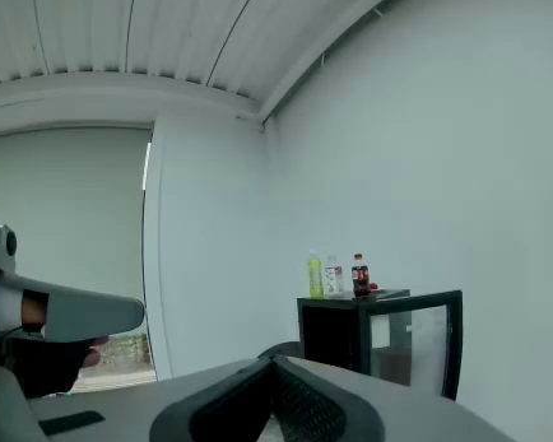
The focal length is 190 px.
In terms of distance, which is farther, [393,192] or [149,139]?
[149,139]

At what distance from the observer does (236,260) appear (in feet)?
4.582

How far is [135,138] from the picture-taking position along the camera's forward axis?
1.361 m

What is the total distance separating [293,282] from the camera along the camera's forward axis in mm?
1421

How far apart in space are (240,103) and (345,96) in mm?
995

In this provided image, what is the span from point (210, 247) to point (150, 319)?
634 mm

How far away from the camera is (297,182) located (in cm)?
152.0

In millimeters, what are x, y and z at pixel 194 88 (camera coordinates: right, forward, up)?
(-700, 1526, 1198)

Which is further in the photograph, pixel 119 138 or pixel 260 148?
pixel 260 148

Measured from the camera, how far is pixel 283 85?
5.113 ft

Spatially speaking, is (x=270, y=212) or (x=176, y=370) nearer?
(x=176, y=370)

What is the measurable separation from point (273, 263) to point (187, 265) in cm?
67.3

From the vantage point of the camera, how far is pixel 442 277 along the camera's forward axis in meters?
0.673

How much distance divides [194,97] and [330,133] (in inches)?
46.11

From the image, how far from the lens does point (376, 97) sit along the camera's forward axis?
1.052 meters

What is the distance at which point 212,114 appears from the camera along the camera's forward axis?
1.674 metres

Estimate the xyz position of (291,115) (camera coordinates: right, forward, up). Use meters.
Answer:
(0.131, 1.683, 0.952)

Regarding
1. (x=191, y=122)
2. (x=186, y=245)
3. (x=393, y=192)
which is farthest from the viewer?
(x=191, y=122)

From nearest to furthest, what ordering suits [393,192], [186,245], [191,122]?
[393,192] < [186,245] < [191,122]

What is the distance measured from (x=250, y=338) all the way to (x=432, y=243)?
4.327ft

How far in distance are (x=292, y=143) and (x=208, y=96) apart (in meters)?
0.866

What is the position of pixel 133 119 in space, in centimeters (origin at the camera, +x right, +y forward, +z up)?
(-114.6, 132.6, 88.9)

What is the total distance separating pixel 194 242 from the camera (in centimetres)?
128.0
